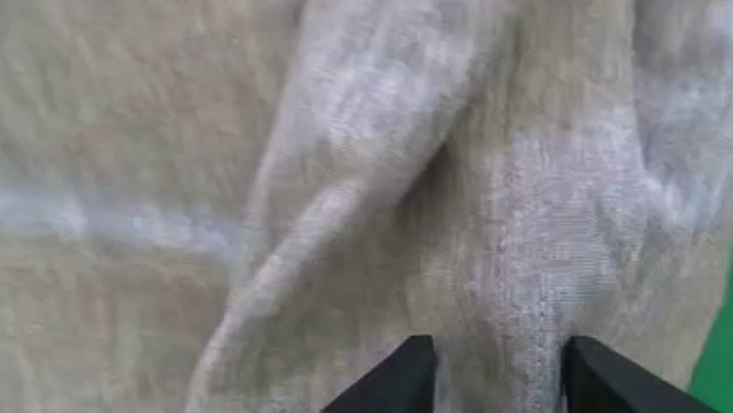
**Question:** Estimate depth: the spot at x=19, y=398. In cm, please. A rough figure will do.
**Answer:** 14 cm

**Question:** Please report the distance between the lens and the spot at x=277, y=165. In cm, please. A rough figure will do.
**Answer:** 12 cm

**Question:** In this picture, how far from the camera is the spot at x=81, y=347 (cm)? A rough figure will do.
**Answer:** 14 cm

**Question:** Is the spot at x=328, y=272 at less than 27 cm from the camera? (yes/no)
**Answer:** yes

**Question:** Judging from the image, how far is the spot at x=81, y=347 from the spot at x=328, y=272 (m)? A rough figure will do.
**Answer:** 0.06 m

